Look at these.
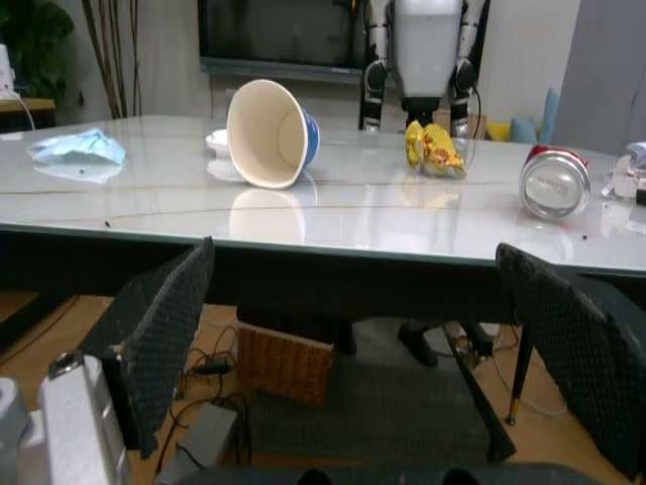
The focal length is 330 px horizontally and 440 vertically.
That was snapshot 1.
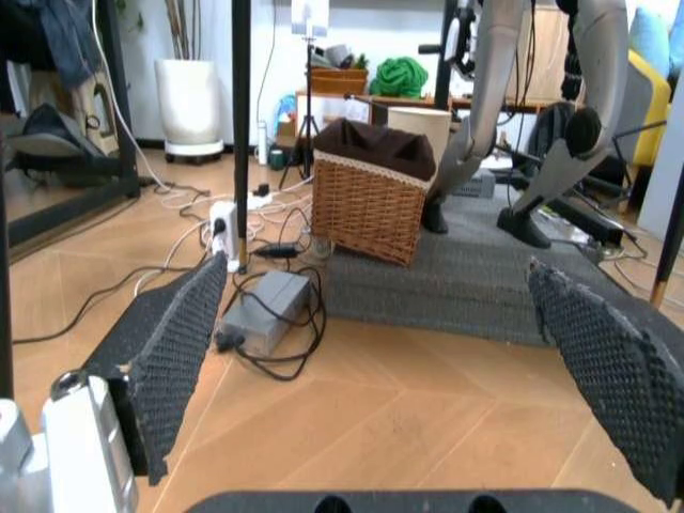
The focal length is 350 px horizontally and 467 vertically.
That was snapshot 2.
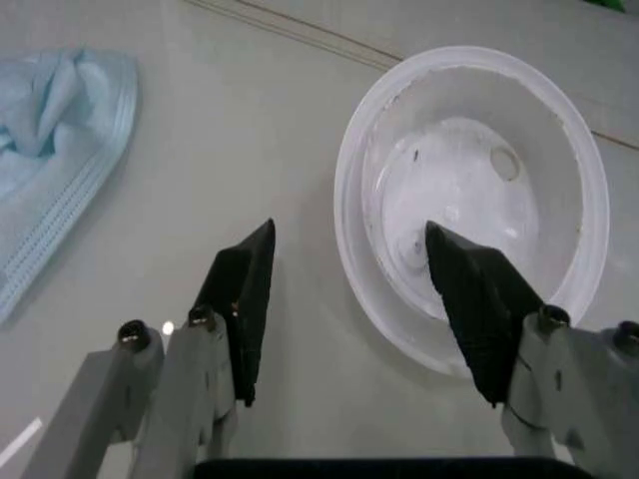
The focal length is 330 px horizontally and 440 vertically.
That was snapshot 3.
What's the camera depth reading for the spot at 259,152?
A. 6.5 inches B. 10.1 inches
A

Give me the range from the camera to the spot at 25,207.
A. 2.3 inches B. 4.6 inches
B

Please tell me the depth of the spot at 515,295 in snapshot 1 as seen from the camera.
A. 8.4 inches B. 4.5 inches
B

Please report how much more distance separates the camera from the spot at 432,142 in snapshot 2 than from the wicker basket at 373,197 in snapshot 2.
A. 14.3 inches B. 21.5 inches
A

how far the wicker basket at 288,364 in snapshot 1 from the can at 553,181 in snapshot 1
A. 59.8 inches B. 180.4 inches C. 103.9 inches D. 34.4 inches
D

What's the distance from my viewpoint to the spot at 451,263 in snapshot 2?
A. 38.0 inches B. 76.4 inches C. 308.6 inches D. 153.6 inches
A

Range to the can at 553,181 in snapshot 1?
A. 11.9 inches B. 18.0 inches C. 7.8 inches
A

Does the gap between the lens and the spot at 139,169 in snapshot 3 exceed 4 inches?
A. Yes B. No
A

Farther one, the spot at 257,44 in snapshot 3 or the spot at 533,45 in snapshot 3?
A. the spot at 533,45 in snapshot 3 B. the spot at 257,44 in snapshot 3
A

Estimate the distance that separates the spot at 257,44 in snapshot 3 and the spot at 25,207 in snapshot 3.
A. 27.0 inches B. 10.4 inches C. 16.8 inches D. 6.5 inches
D

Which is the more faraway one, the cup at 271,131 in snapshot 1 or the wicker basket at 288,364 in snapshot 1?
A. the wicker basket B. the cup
A

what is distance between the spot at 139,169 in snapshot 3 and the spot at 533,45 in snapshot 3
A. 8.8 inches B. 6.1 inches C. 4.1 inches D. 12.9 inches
D

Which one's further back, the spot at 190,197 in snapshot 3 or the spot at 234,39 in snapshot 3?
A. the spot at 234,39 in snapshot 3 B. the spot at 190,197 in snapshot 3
A

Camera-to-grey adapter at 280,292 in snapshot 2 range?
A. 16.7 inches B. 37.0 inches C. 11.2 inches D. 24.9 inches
B

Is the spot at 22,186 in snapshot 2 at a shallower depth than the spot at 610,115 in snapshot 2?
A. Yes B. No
B

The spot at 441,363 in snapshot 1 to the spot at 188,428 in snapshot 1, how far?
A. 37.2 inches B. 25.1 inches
A

